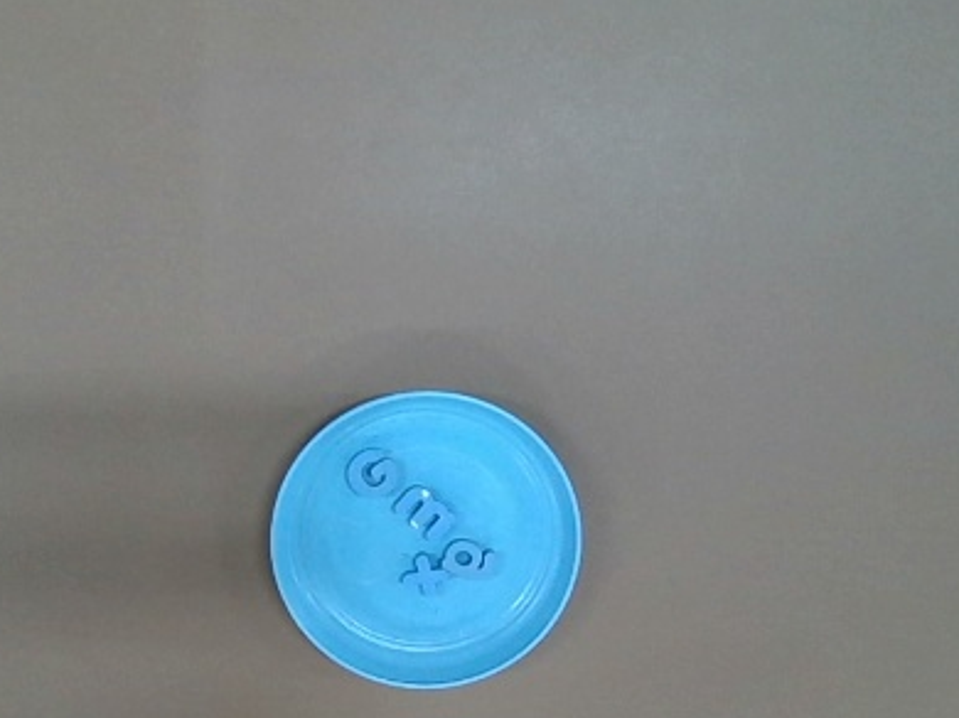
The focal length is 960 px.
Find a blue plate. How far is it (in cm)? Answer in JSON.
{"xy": [424, 532], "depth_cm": 62.4}
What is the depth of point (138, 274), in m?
0.599
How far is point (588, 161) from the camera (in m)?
0.579
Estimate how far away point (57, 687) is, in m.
0.660
